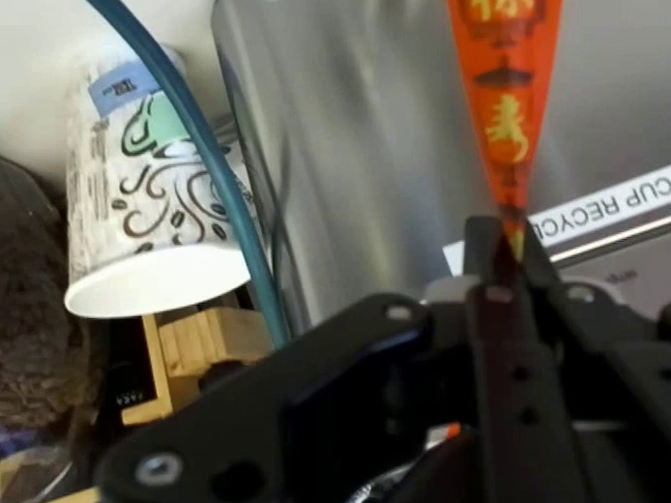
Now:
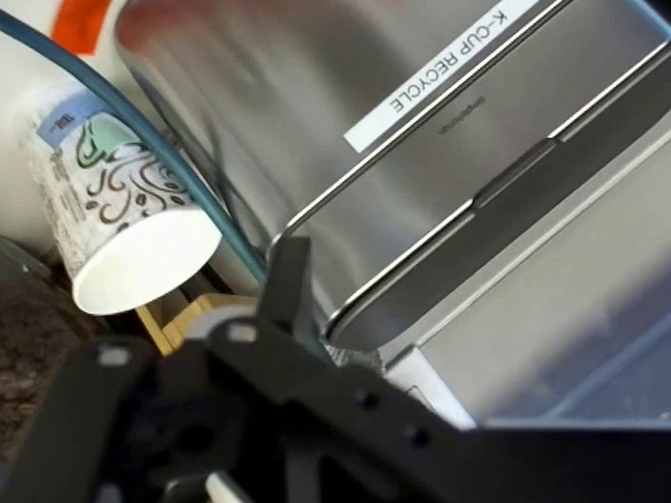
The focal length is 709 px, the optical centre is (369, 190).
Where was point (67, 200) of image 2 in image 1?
[94, 185]
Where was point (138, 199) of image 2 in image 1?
[175, 218]
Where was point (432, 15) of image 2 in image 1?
[603, 138]
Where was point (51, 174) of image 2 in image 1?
[88, 146]
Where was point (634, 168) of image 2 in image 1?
out of view
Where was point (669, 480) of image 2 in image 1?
on the gripper
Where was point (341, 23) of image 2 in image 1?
hidden
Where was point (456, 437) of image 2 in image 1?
on the gripper
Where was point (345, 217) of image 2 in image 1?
hidden
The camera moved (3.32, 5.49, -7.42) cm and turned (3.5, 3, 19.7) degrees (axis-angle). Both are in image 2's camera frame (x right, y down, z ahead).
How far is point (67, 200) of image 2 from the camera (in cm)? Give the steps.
In image 1: (94, 185)
Lens distortion: small
With the camera's turn undone = (94, 185) rotated by (-3.5, -3, -19.7) degrees = (72, 330)
Parallax in y = 330 - 200 = 130 px
Pixels from centre = 330 - 190 = 140 px
Depth = (focal length * move down - pixels from centre * move ahead) / parallax = (709 * 5.49 - 140 * (-7.42)) / 130 = (3892.41 - (-1038.8)) / 130 = 4931.21 / 130 = 37.9 cm
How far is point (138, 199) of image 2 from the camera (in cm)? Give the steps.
In image 1: (175, 218)
Lens distortion: small
With the camera's turn undone = (175, 218) rotated by (-3.5, -3, -19.7) degrees = (163, 333)
Parallax in y = 333 - 199 = 134 px
Pixels from centre = 333 - 190 = 143 px
Depth = (focal length * move down - pixels from centre * move ahead) / parallax = (709 * 5.49 - 143 * (-7.42)) / 134 = (3892.41 - (-1061.06)) / 134 = 4953.47 / 134 = 37.0 cm
